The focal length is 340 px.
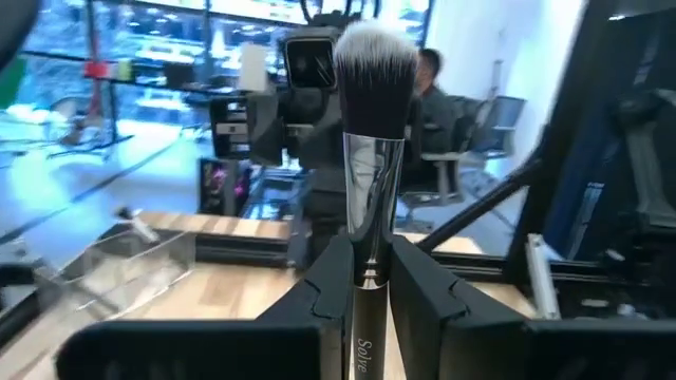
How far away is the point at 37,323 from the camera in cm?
41.4

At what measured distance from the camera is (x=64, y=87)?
3.714 metres

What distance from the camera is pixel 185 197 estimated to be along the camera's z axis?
289.9 centimetres

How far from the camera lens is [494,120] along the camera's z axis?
12.019 ft

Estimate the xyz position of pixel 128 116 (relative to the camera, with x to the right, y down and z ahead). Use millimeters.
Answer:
(-2402, -868, 3846)

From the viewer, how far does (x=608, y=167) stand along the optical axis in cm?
222.8

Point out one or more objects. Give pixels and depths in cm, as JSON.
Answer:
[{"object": "makeup brush", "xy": [372, 117], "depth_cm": 8.2}, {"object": "silver ferrule", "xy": [367, 283], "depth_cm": 9.7}]

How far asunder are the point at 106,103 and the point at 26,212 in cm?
180.0

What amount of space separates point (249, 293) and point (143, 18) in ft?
13.963

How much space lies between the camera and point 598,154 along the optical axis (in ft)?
7.581

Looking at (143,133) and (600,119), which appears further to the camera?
(143,133)

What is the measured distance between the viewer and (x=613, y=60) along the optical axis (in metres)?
2.250

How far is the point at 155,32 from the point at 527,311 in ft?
14.341

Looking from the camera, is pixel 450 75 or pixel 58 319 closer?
pixel 58 319

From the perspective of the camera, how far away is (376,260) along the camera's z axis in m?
0.096

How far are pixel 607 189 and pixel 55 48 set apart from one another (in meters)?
5.281

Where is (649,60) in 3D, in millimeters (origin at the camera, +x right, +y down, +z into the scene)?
(1850, -794, 2031)

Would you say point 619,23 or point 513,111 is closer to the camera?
point 619,23
